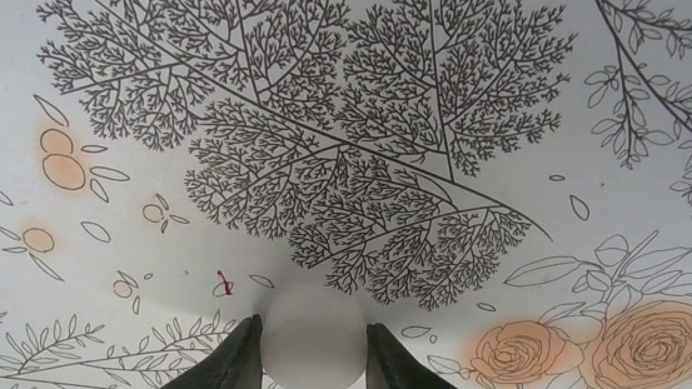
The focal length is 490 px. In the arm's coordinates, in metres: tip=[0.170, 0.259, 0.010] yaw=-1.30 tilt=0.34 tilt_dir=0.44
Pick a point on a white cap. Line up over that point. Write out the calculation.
White cap: at (310, 332)
Where the gripper would land: (315, 331)
Offset right in the image ≈ -0.001 m
Offset up in the image ≈ 0.008 m
Image right, in the arm's axes = (cos(yaw), sin(yaw)) = (cos(-1.30), sin(-1.30)) = (0.267, -0.964)
Image up, in the arm's axes = (-sin(yaw), cos(yaw)) = (0.964, 0.267)
Move = offset right × image right + offset up × image up = -0.001 × (0.267, -0.964) + 0.008 × (0.964, 0.267) = (0.007, 0.003) m
Target = tip + move = (0.170, 0.259) + (0.007, 0.003) = (0.177, 0.262) m
Distance to move = √(0.007² + 0.003²) = 0.008 m
Already lined up (within 0.02 m)? 0.008 < 0.02, so yes
